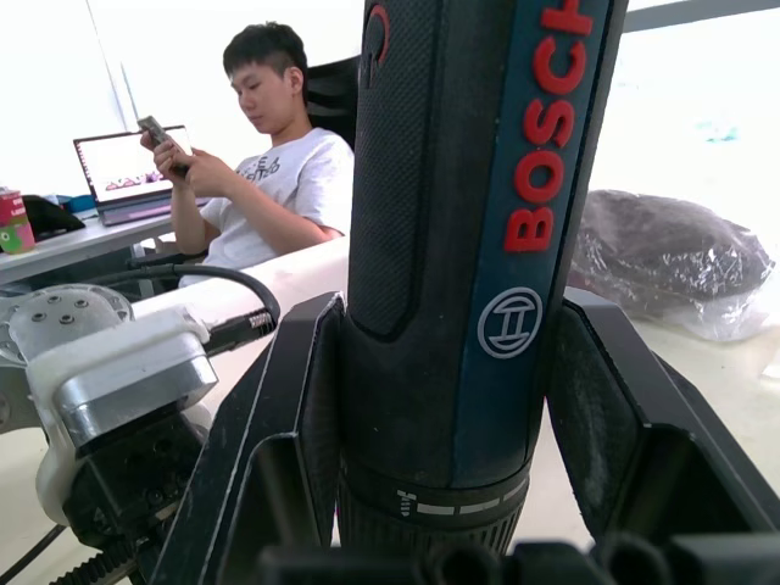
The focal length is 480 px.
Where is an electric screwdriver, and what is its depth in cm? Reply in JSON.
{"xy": [483, 98], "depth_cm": 5.8}
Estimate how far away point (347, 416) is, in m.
0.082
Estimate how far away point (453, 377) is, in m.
0.071
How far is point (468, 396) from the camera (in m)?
0.072
